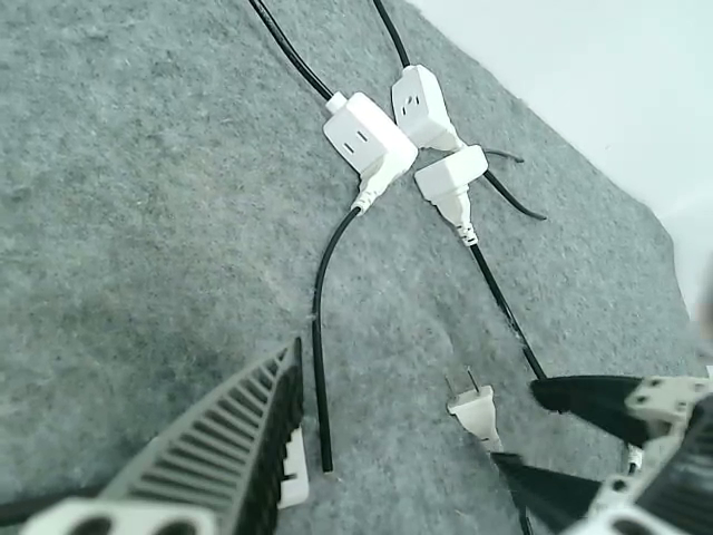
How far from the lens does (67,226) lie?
0.560ft

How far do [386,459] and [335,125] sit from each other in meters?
0.17

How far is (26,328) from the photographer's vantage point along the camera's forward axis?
0.497ft

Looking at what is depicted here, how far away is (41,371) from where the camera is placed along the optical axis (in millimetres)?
150

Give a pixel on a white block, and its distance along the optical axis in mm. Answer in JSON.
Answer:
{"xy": [450, 177], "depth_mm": 314}

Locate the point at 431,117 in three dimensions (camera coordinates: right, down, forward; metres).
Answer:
(0.049, -0.096, 0.321)

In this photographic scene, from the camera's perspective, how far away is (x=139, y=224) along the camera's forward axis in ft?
0.62

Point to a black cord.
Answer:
(315, 323)

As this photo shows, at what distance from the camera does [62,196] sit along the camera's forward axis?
0.570 ft

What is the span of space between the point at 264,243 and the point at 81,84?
0.09 metres

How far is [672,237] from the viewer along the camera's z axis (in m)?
0.70

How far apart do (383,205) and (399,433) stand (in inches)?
5.15

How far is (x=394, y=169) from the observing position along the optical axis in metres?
0.28

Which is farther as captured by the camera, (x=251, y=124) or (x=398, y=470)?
(x=251, y=124)

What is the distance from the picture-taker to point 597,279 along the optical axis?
48.2 centimetres

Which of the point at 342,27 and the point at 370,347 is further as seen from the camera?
the point at 342,27

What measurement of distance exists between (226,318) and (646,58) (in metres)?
0.49

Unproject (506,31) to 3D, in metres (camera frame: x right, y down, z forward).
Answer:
(0.139, -0.216, 0.461)
